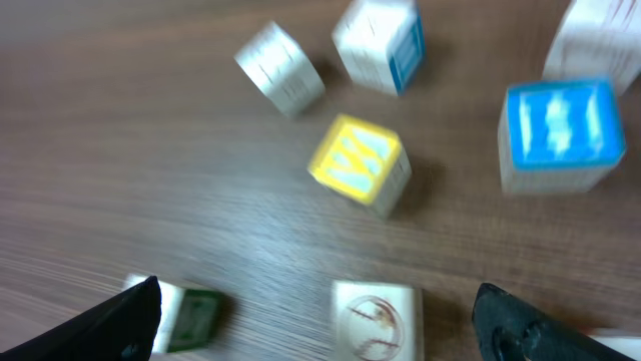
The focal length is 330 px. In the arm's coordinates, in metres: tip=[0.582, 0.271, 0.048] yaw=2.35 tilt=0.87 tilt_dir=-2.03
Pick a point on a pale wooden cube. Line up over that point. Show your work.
Pale wooden cube: at (274, 63)
Spot straight below the gripper: (342, 301)
Gap right in the picture ~ -0.035 m
Gap up in the picture ~ 0.118 m
Picture right, in the arm's axes = (cos(yaw), sin(yaw)) = (cos(2.35), sin(2.35)) = (-0.703, 0.711)
Picture up, in the arm's axes = (-sin(yaw), cos(yaw)) = (-0.711, -0.703)
Move = gap right * picture right + gap up * picture up = -0.035 * (-0.703, 0.711) + 0.118 * (-0.711, -0.703) = (-0.059, -0.108) m
Goal = tip + move = (0.582, 0.271) + (-0.059, -0.108) = (0.523, 0.163) m
Distance to move = sqrt((-0.059)**2 + (-0.108)**2) = 0.123 m
Lined up before moving (within 0.02 m)? 0.123 >= 0.02, so no
